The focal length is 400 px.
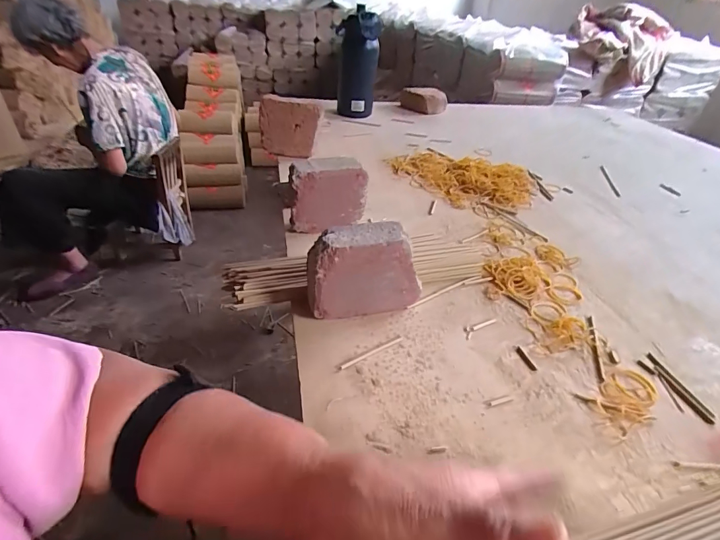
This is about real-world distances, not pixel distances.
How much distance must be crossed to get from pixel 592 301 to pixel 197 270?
1.540 metres

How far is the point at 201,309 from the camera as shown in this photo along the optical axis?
156.0cm

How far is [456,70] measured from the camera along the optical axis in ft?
8.235

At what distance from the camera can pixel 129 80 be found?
131.5 centimetres

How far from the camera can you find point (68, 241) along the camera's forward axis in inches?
58.08

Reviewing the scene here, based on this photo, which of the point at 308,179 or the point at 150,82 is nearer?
the point at 308,179

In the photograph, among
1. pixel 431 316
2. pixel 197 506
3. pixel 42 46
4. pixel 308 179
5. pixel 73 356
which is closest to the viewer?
pixel 197 506

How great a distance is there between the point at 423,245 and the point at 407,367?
0.216 meters

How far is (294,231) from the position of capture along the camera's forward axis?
22.92 inches

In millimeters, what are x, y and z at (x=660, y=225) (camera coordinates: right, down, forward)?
(546, -81, 722)

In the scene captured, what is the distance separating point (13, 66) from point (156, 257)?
0.915 m

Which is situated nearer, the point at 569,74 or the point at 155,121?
the point at 155,121

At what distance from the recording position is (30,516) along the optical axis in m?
0.220

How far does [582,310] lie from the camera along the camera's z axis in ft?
1.620

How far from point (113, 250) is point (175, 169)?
45.8 cm

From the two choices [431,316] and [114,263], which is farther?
[114,263]

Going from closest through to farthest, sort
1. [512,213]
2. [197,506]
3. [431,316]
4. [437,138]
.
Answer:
[197,506] < [431,316] < [512,213] < [437,138]

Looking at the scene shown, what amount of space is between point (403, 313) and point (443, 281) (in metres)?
0.086

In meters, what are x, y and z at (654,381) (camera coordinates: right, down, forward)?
(0.303, 0.115, 0.410)

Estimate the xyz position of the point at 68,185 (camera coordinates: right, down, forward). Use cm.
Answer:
(-100.6, -29.3, 137.3)

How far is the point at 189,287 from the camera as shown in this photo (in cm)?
161.9

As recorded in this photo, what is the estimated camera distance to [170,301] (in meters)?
1.576

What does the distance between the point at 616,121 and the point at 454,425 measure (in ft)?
4.465
